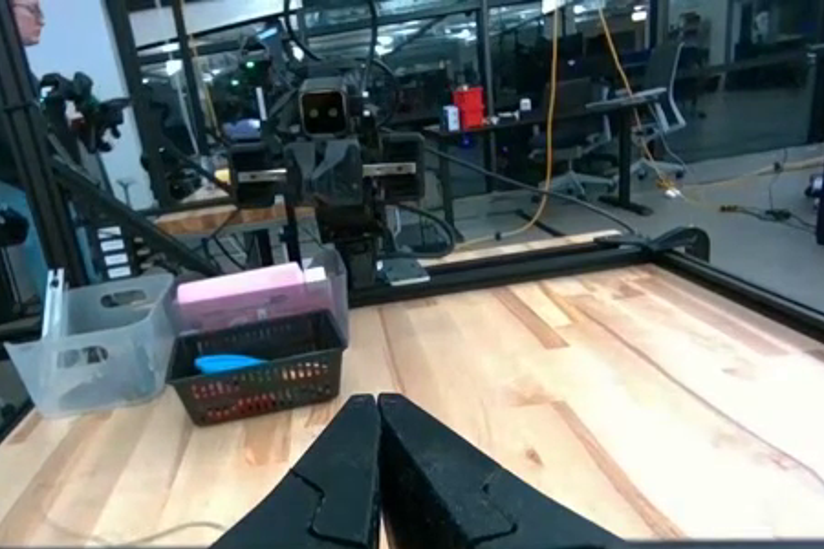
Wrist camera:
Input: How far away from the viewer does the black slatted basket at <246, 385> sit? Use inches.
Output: 19.9 in.
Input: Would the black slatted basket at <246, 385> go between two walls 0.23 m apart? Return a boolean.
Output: True
